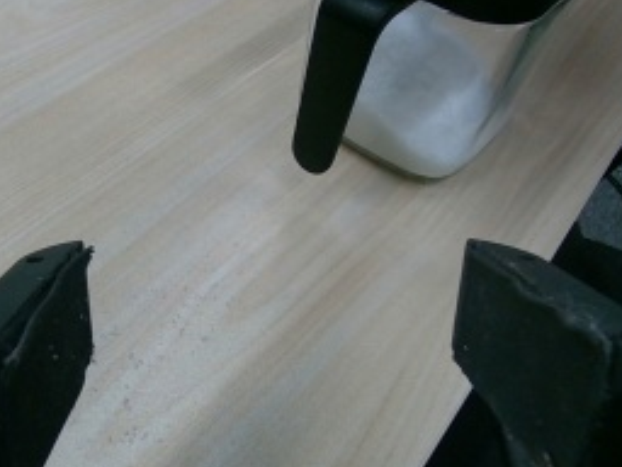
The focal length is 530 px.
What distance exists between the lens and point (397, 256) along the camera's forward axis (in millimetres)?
183

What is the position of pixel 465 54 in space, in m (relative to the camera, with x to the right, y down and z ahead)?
(0.045, -0.053, 0.165)

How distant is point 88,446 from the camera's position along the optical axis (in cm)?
13.0

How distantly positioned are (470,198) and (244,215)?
84 millimetres

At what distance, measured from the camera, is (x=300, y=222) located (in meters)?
0.186

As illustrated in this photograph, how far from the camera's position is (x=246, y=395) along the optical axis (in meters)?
0.146

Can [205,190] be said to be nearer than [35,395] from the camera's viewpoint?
No

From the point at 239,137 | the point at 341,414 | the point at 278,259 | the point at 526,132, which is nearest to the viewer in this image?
the point at 341,414

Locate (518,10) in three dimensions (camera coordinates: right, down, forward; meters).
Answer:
(0.054, -0.059, 0.149)

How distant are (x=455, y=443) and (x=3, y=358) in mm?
130

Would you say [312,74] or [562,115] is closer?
[312,74]

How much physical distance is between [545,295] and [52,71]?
0.213m

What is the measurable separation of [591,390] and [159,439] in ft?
0.338

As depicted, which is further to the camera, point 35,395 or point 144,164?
point 144,164

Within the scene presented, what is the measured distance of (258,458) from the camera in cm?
13.7

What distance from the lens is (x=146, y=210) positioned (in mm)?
179

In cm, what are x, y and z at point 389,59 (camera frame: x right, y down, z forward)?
(2.4, -5.5, 17.2)

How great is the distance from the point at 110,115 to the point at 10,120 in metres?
0.040

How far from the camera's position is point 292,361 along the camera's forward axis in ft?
0.507

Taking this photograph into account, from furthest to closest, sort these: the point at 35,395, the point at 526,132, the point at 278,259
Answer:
the point at 526,132 → the point at 278,259 → the point at 35,395

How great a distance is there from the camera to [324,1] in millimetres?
143

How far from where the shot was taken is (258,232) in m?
0.180

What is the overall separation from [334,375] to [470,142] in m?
0.099
